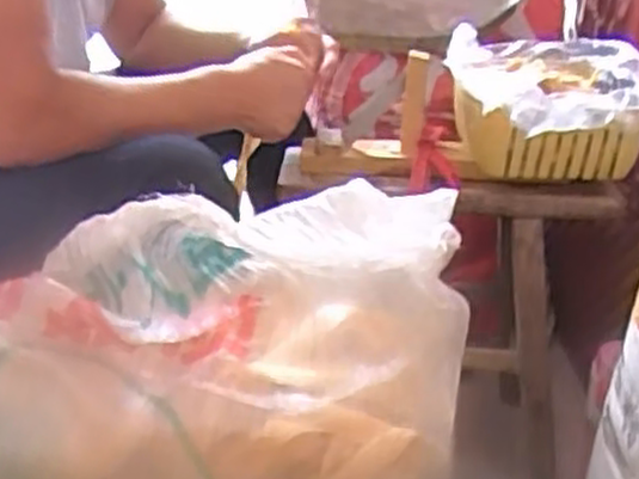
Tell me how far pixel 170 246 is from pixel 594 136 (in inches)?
17.38

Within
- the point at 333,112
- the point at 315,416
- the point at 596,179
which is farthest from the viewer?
the point at 333,112

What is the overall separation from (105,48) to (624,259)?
0.711m

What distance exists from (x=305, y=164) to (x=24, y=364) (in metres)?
0.407

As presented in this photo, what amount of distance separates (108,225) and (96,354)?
0.315 feet

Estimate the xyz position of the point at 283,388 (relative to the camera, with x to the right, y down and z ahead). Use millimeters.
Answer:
(-26, 107, 658)

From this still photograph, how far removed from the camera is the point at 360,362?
0.684 metres

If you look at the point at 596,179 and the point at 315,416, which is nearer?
the point at 315,416

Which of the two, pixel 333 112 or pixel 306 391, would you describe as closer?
pixel 306 391

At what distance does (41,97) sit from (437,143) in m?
0.407

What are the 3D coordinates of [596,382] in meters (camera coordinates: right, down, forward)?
(0.281, 0.146, 0.935)

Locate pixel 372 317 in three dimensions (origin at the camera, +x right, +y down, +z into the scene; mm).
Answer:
(41, 61, 720)

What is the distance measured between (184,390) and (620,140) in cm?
49.4

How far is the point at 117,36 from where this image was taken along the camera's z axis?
116.3cm

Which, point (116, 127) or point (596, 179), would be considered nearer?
point (116, 127)

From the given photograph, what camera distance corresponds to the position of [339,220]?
0.688 meters

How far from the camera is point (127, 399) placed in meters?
0.653

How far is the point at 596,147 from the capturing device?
893 mm

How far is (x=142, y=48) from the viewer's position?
1.171m

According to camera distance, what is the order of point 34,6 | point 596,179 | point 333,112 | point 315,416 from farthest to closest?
1. point 333,112
2. point 596,179
3. point 34,6
4. point 315,416

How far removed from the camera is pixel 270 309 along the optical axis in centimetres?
68.8

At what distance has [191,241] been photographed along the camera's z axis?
660mm

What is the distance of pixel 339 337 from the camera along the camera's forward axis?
2.335 ft
